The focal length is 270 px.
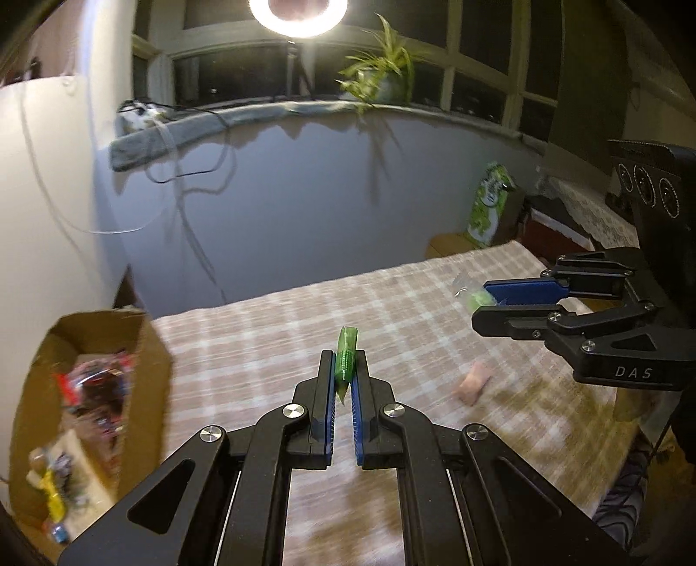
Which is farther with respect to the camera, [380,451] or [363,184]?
[363,184]

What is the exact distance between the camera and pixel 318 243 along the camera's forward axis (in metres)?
0.749

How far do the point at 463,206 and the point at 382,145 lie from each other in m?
0.418

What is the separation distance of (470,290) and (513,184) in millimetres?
844

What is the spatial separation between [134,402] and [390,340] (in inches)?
9.53

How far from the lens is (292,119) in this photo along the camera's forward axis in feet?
1.687

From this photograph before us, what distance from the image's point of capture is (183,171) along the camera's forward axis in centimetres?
48.7

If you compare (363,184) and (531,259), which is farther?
(363,184)

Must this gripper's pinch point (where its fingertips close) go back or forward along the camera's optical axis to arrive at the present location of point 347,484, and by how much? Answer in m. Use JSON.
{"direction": "forward", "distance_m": 0.030}

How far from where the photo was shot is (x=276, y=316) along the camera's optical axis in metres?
0.284

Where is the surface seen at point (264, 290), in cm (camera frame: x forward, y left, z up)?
(77.8, 23.6, -0.5)

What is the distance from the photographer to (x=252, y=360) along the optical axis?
0.240 metres

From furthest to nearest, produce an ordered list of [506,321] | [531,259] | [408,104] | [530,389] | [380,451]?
[408,104], [531,259], [530,389], [506,321], [380,451]

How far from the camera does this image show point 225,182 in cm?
54.7

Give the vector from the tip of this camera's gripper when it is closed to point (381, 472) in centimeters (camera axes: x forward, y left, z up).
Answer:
(3.8, -3.0, -10.6)

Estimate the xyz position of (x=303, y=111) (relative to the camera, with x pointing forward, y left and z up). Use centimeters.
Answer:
(50.3, 8.8, 39.8)

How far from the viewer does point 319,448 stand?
68mm

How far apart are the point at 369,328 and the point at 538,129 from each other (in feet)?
8.122

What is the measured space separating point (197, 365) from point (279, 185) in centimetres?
50.0

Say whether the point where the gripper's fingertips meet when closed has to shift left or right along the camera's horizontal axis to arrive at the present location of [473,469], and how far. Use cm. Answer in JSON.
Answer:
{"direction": "right", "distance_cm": 3.4}

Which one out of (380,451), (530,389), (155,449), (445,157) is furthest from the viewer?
(445,157)

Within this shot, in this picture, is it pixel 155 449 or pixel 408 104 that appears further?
pixel 408 104

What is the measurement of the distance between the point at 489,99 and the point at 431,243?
1.453 metres

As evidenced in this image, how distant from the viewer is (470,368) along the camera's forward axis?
0.799 ft

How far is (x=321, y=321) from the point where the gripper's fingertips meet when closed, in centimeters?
15.4

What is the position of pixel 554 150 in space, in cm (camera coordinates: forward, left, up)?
(76.5, -91.1, 59.2)

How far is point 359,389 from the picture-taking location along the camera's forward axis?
91 millimetres
